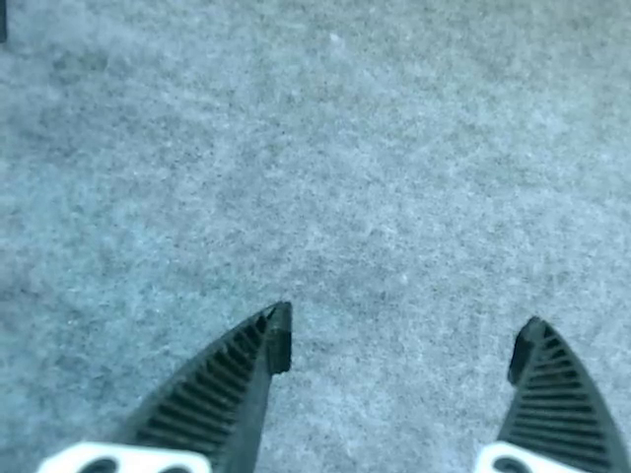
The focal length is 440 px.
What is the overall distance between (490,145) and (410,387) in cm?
10.9

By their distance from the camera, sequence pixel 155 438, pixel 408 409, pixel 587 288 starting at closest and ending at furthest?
1. pixel 155 438
2. pixel 408 409
3. pixel 587 288

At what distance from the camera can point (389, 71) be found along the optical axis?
0.198 metres

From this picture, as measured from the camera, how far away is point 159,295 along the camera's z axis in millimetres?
152

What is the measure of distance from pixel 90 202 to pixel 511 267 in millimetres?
159

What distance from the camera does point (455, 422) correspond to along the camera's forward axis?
0.503ft

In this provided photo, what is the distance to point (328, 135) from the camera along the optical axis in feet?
0.599

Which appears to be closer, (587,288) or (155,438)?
(155,438)

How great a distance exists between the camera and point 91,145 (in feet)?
0.547

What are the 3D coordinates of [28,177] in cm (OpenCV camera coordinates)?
(-10.7, -2.1, 15.9)

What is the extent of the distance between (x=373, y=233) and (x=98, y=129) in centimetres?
11.2

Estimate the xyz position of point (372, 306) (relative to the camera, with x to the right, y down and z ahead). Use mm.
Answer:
(16, 25, 161)

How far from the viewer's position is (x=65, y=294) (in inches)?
5.81

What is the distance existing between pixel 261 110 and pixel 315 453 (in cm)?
13.0

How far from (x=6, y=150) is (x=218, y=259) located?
87 millimetres

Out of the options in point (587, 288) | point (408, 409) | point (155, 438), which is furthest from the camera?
point (587, 288)

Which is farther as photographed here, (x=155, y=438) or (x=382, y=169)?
(x=382, y=169)

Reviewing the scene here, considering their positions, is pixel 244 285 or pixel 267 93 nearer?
pixel 244 285

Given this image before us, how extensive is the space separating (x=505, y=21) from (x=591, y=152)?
3.05 inches

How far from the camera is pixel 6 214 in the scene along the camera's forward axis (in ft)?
0.503

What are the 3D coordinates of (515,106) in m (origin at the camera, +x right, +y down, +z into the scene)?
(0.086, -0.059, 0.203)

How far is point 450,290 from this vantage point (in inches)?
6.60

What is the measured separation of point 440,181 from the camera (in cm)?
18.2
